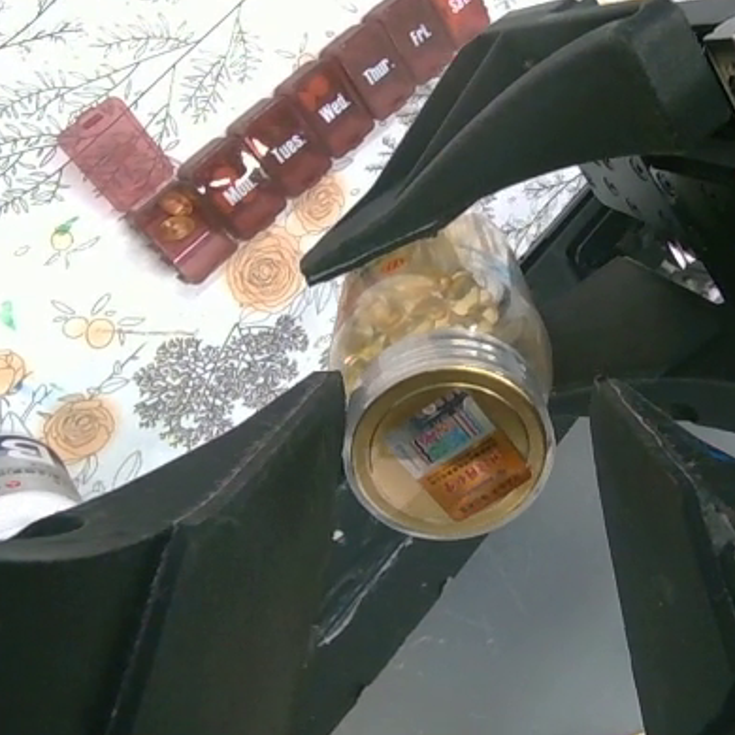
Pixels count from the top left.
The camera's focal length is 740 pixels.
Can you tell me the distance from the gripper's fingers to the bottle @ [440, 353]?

The bottle @ [440, 353] is 0.017 m away.

